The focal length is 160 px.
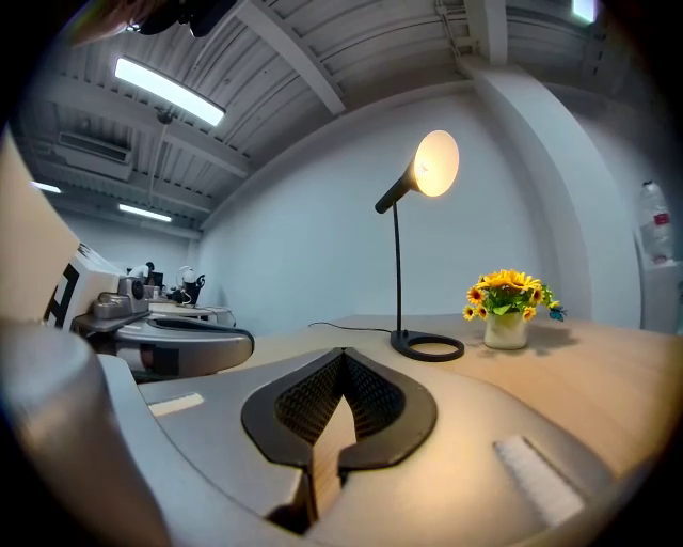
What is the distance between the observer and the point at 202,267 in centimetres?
337.8

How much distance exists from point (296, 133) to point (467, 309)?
267.1 cm

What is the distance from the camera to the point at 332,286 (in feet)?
4.141

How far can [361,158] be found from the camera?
1.280 meters

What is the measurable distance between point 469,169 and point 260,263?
2217mm

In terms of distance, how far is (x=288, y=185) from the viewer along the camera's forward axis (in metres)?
1.759

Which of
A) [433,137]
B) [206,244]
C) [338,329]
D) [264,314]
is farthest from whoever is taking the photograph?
[206,244]

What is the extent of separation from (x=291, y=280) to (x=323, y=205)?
2.524 ft

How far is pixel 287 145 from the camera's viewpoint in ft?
6.061

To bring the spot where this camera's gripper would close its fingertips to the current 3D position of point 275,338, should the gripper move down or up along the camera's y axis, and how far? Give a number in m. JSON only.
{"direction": "down", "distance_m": 0.177}

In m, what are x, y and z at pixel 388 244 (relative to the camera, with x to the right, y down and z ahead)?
(0.312, -0.173, 1.053)

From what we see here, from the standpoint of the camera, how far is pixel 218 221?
305.1 centimetres

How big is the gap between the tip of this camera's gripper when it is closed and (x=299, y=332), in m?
0.520

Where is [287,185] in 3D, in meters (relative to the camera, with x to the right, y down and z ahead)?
(-0.670, -1.027, 1.773)

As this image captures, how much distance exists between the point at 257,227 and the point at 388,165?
5.843ft

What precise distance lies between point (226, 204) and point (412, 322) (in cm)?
392.3

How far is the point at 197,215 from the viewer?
12.748 ft

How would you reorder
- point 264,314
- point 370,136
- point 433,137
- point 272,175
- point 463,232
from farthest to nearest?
point 272,175, point 264,314, point 370,136, point 463,232, point 433,137

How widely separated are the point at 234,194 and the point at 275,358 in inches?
138.90

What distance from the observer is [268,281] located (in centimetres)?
172.4

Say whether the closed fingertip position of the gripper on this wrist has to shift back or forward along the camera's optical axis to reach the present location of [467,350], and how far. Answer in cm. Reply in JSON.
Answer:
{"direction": "forward", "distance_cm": 17.1}

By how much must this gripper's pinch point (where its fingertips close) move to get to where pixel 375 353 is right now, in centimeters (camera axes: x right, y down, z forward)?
(8.3, 14.2, 24.1)

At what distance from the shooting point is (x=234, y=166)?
2.119 metres

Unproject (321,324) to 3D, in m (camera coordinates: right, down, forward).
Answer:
(-0.095, 0.249, 0.710)

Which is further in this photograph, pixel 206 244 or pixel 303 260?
pixel 206 244

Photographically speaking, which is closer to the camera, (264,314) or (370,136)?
(370,136)
